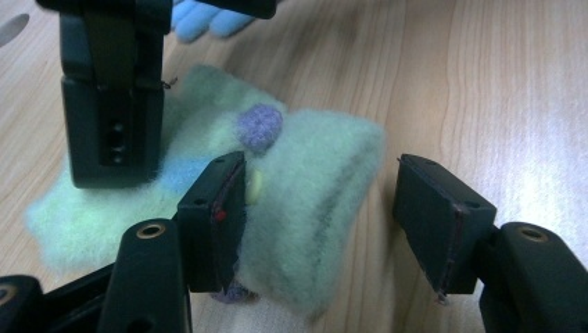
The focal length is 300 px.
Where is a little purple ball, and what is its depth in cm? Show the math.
Pixel: (260, 120)
Edges: (242, 142), (275, 110)
Size in pixels = √((275 - 242)² + (142 - 110)²) = 46 px
Physical size ≈ 1.6 cm
Depth = focal length · physical size / size in pixels = 300 · 1.6 / 46 = 10.4 cm
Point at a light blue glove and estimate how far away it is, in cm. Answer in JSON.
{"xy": [197, 17], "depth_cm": 19.2}
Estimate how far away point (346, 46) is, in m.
0.15
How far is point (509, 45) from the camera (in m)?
0.12
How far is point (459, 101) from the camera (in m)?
0.12
